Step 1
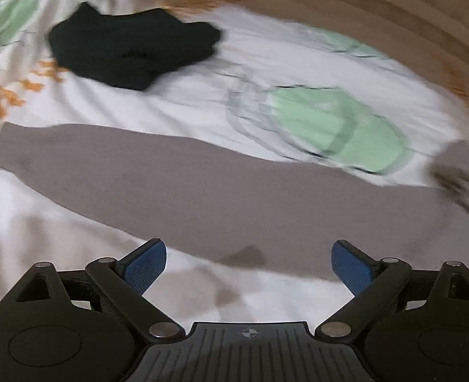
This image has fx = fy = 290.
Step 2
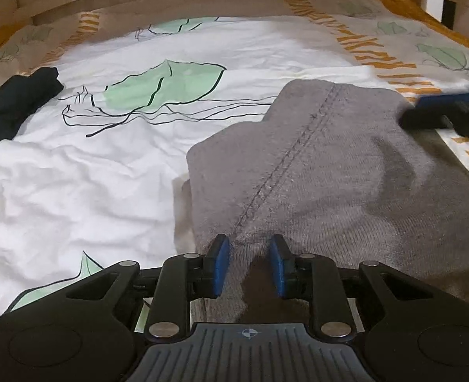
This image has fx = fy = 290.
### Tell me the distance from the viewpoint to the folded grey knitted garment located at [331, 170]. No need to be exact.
16 cm

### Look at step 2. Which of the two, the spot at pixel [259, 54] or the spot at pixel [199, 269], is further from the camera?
The spot at pixel [259, 54]

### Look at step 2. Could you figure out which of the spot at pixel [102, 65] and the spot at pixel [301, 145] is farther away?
The spot at pixel [102, 65]

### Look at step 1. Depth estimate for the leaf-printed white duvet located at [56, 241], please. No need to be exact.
18 cm

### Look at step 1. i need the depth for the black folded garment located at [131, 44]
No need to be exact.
34 cm

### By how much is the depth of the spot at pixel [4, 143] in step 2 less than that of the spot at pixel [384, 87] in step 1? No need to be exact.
18 cm

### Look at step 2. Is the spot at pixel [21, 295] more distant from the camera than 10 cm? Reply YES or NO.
YES

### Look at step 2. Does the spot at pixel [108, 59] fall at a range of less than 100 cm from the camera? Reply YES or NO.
YES

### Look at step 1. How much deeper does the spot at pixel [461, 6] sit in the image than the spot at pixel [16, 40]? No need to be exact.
36 cm

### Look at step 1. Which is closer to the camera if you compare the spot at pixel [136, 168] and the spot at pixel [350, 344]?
The spot at pixel [350, 344]

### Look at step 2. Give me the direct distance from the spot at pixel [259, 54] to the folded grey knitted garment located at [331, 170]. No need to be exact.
44 cm

